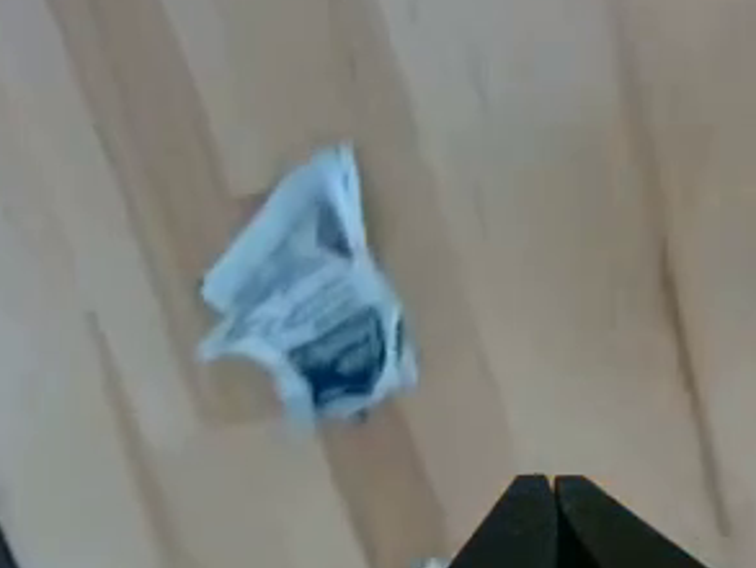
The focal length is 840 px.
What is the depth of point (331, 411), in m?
0.176
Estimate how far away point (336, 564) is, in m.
0.200
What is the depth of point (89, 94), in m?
0.180
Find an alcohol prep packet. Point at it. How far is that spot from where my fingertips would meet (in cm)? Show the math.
Where the fingertips would meet: pixel (572, 517), depth ≈ 10.9 cm
Alcohol prep packet: pixel (300, 295), depth ≈ 17.5 cm
Ahead = object depth - fingertip depth = 17.5 - 10.9 = 6.6 cm
Right of the fingertips ≈ -5.0 cm
Down from the fingertips ≈ -3.5 cm
Distance = √(ahead² + right² + down²) = √(6.6² + (-5.0)² + (-3.5)²) = 9.0 cm
